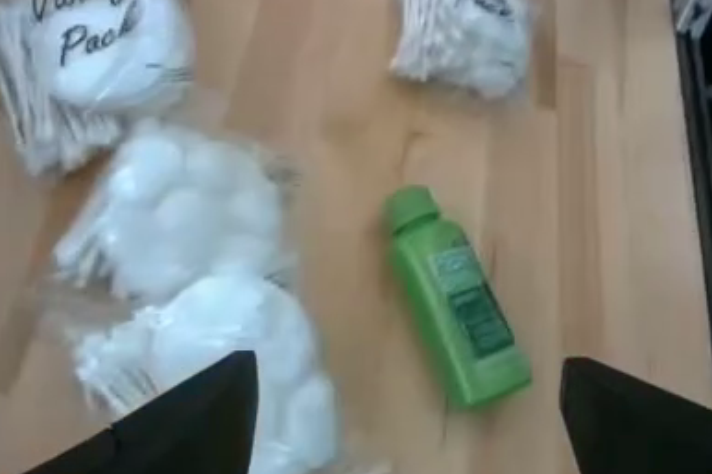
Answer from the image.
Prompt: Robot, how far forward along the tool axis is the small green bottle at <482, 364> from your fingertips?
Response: 118 mm.

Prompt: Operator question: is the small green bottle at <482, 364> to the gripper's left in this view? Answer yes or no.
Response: No.

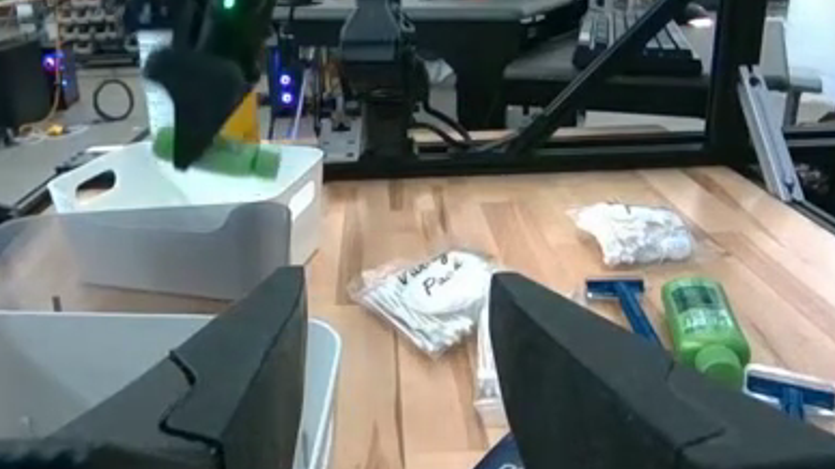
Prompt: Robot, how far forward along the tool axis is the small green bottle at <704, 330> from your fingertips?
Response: 221 mm.

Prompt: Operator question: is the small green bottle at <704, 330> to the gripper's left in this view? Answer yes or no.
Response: No.

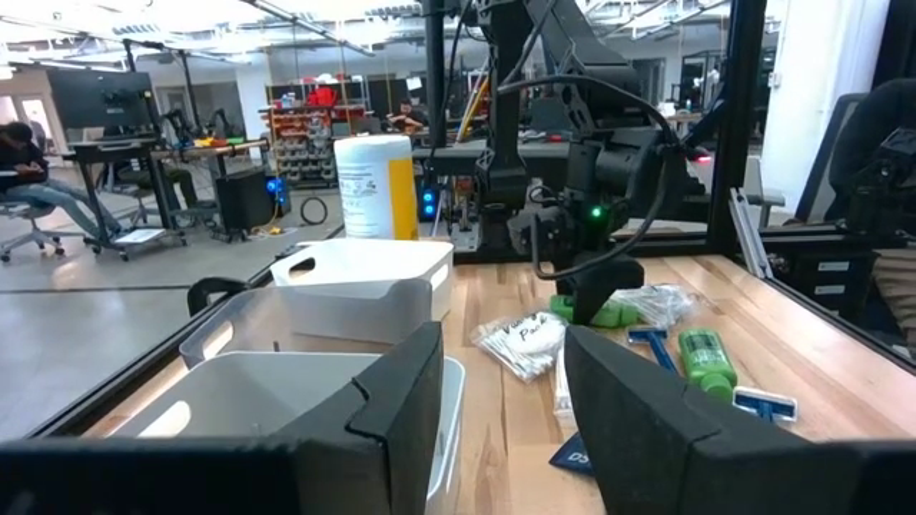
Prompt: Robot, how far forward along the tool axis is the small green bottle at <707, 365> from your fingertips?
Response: 216 mm.

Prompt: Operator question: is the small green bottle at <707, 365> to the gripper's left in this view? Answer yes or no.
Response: No.

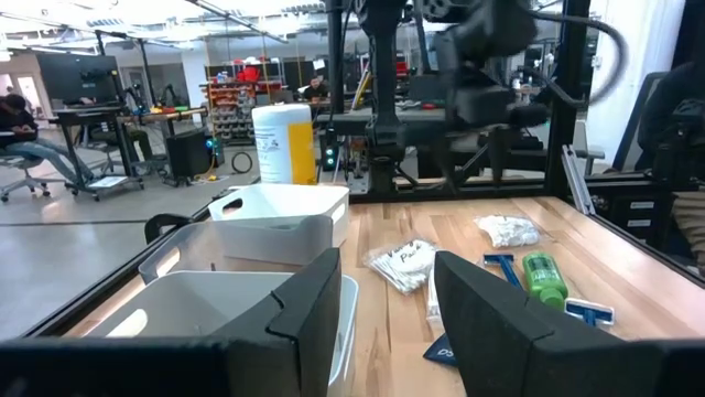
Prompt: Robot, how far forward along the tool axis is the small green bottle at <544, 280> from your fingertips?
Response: 219 mm.

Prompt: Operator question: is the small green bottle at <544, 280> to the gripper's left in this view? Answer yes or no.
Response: No.

